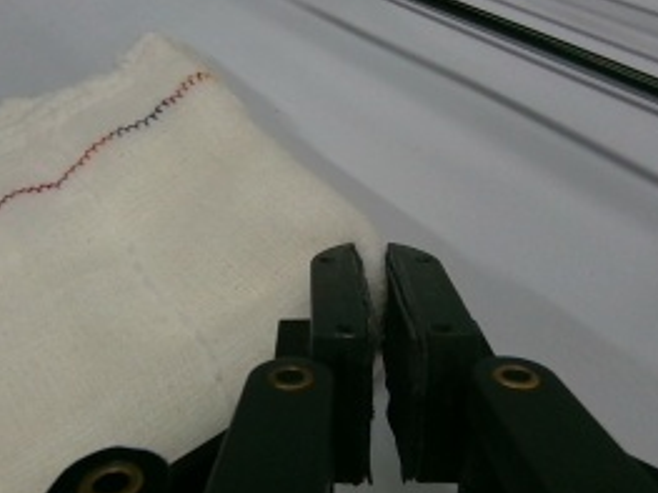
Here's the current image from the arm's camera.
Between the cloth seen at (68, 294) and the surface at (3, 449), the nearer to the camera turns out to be the surface at (3, 449).
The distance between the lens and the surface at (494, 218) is 137 millimeters.
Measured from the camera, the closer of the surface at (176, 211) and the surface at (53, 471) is the surface at (53, 471).
